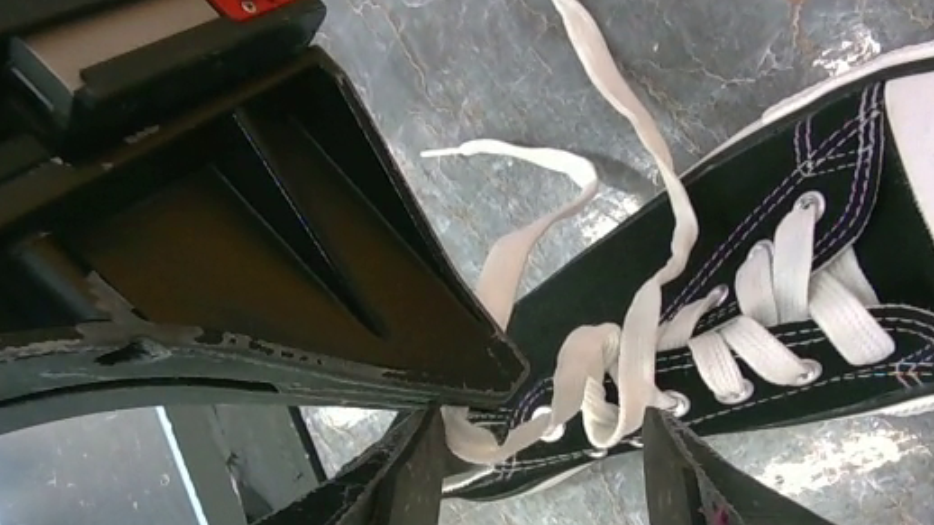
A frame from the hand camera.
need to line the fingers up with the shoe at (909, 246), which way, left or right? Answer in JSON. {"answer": "right"}
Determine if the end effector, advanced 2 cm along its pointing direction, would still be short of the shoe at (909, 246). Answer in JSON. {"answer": true}
